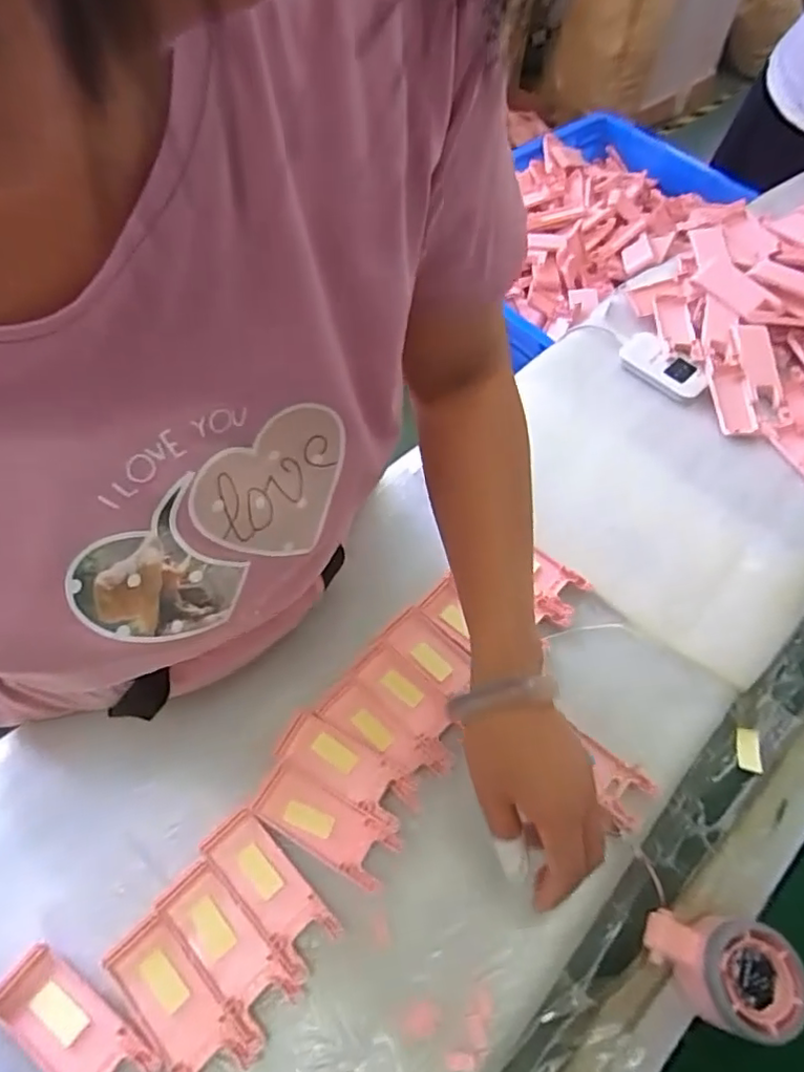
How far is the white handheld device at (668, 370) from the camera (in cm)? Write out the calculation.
Edges: (624, 341), (702, 393)
Real size ≈ 10.2 cm
Size in the image = sqrt((702 - 624)^2 + (393 - 341)^2) = 94 px
Focal length ≈ 620 px
Distance = focal length * real size / size in the image = 620 * 10.2 / 94 = 67.3 cm
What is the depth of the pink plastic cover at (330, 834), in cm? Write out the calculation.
Edges: (250, 804), (378, 883)
Real size ≈ 10.3 cm
Size in the image = sqrt((378 - 250)^2 + (883 - 804)^2) = 150 px
Distance = focal length * real size / size in the image = 620 * 10.3 / 150 = 42.6 cm
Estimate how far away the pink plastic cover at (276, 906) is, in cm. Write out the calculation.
Edges: (203, 842), (303, 981)
Real size ≈ 11.1 cm
Size in the image = sqrt((303 - 203)^2 + (981 - 842)^2) = 171 px
Distance = focal length * real size / size in the image = 620 * 11.1 / 171 = 40.2 cm
